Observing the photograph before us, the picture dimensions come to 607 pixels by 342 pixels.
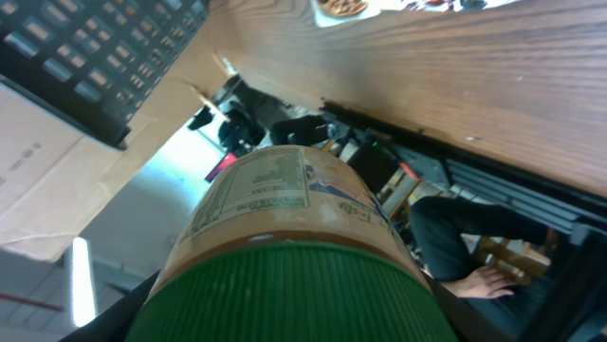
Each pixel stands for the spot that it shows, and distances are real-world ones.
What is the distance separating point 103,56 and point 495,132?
48.2cm

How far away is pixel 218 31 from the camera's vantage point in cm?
68.1

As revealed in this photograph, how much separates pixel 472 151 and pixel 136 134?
31.44 inches

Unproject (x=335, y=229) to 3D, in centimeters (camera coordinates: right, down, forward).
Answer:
(0.8, 1.3, 7.0)

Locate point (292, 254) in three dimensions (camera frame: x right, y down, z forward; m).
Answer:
(-0.002, 0.017, 0.061)

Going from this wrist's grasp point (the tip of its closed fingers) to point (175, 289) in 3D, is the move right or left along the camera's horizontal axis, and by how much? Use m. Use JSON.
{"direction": "left", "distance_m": 0.025}

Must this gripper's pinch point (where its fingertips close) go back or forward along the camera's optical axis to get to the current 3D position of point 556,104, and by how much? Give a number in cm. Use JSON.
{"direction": "forward", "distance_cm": 12.2}

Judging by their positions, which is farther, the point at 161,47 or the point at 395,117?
the point at 161,47

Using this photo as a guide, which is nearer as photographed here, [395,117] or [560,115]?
[560,115]

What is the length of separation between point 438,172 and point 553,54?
0.708 feet

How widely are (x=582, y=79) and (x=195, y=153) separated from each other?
13.887 feet

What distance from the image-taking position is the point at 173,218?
4.043 meters

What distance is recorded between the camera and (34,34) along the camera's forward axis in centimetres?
35.1

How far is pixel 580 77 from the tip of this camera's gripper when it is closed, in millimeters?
219

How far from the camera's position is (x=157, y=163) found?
394.7 cm

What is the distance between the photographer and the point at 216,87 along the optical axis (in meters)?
0.903

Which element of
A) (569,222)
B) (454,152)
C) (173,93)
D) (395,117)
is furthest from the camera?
(173,93)

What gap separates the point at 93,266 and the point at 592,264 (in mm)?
4239

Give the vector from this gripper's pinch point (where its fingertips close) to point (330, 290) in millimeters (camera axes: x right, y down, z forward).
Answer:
(6, -13, -39)

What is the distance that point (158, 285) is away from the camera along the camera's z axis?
2.68 inches

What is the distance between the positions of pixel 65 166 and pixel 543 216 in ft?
3.093

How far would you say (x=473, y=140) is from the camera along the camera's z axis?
0.325m

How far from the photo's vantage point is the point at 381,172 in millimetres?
445

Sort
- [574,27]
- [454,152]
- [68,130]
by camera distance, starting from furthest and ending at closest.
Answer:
1. [68,130]
2. [454,152]
3. [574,27]

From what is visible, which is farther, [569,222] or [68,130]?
[68,130]

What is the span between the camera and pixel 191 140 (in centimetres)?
406.6

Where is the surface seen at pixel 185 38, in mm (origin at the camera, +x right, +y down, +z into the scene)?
(-180, -205, 479)
